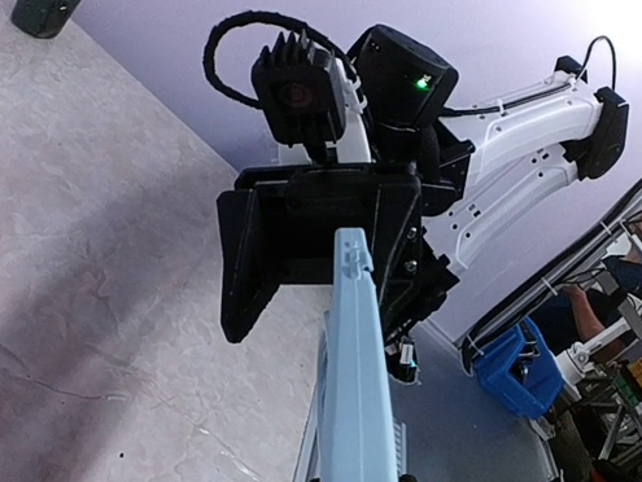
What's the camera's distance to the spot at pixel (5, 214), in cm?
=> It's 30.1 cm away.
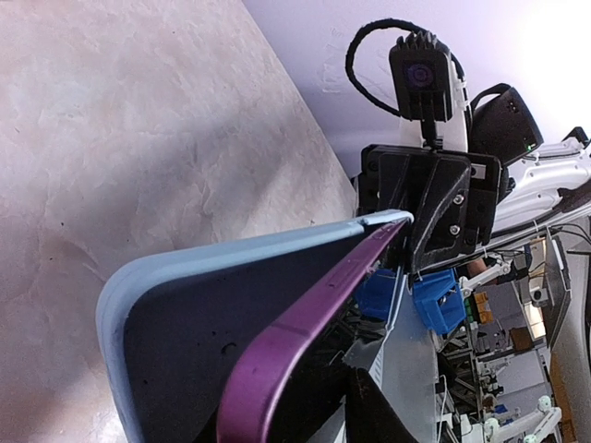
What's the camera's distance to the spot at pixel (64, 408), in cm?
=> It's 9.9 cm away.
